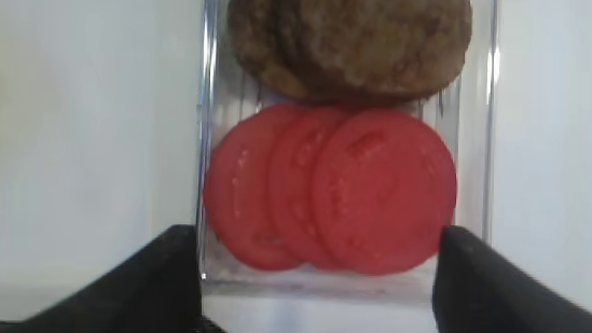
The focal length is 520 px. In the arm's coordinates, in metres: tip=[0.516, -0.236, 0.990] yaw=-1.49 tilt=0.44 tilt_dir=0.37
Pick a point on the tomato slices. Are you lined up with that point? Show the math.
Tomato slices: pixel (331, 189)
Going straight down, the gripper lands at: (352, 222)
Error right in the picture ≈ -0.010 m
Error up in the picture ≈ 0.016 m
Picture right, in the arm's axes = (cos(yaw), sin(yaw)) = (cos(-1.49), sin(-1.49)) = (0.081, -0.997)
Picture up, in the arm's axes = (-sin(yaw), cos(yaw)) = (0.997, 0.081)
Move = error right × picture right + error up × picture up = -0.010 × (0.081, -0.997) + 0.016 × (0.997, 0.081) = (0.015, 0.011) m
Target = tip + move = (0.516, -0.236) + (0.015, 0.011) = (0.531, -0.225) m
Length of the move = √(0.015² + 0.011²) = 0.019 m
Lined up (within 0.02 m)? 0.019 < 0.02, so yes
